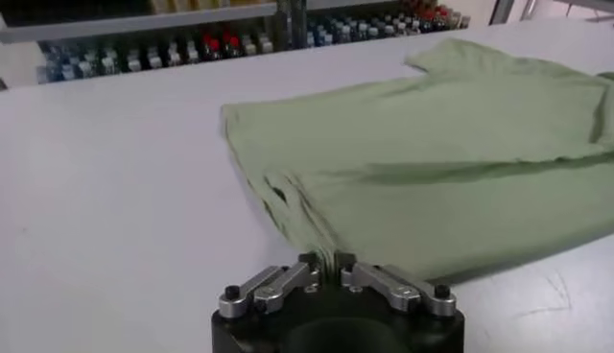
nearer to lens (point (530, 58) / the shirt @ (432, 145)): The shirt @ (432, 145).
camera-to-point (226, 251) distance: 0.270 m.
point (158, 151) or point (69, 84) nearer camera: Point (158, 151).
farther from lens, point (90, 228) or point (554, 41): Point (554, 41).
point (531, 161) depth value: 0.351 m.
